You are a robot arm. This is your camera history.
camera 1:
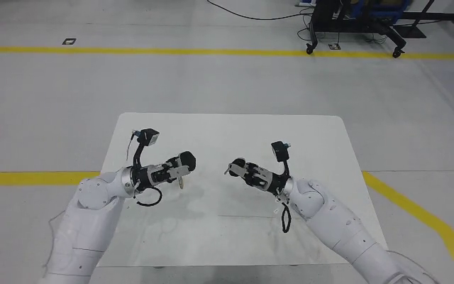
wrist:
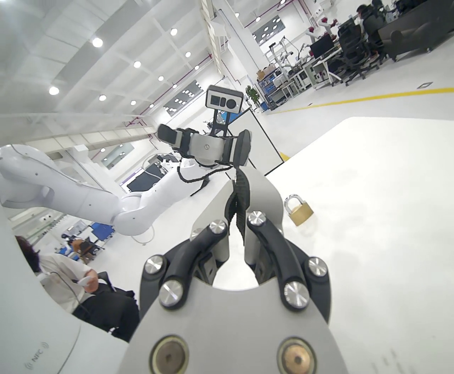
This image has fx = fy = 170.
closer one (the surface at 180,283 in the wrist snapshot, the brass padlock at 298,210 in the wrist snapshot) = surface at 180,283 in the wrist snapshot
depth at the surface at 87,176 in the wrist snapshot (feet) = 16.3
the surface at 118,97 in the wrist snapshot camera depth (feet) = 17.2
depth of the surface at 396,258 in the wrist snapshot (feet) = 0.6
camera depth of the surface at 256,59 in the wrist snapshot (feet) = 17.7
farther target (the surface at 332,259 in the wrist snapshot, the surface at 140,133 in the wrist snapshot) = surface at 140,133 in the wrist snapshot
